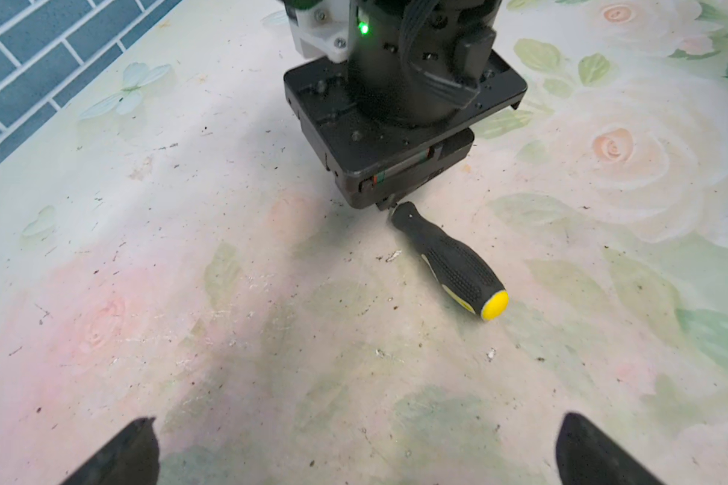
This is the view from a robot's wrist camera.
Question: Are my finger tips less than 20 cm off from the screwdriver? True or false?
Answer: True.

